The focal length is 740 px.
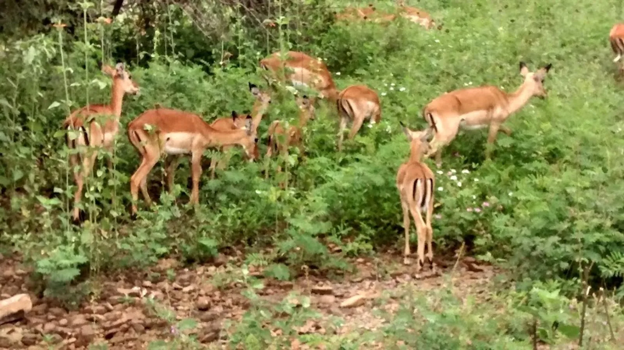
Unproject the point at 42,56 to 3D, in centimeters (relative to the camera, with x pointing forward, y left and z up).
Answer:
(698, 256, 113)

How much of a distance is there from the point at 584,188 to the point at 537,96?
2530mm

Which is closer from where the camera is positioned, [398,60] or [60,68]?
[60,68]

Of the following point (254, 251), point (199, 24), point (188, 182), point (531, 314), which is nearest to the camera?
point (531, 314)

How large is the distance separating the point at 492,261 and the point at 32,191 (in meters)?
3.50

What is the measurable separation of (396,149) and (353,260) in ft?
4.39

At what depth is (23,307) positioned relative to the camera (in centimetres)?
470

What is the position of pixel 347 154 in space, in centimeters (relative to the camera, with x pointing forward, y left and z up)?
(720, -35, 20)

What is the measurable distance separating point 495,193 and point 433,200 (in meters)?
0.77

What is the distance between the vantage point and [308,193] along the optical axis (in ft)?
20.3

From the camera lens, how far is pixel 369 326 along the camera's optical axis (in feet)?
15.1

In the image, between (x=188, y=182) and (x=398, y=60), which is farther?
(x=398, y=60)

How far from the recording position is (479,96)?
286 inches

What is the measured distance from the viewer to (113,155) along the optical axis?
554cm

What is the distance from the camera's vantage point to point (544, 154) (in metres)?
6.66

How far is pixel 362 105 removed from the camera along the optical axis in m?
7.62

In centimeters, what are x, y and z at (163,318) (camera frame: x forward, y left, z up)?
(444, 90, -86)

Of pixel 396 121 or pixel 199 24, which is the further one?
pixel 199 24

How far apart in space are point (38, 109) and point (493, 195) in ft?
13.4

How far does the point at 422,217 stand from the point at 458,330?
6.91ft

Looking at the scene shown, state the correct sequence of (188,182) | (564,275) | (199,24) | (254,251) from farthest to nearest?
(199,24), (188,182), (254,251), (564,275)

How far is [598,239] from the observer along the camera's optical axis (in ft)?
15.6

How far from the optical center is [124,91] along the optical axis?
6.57 meters
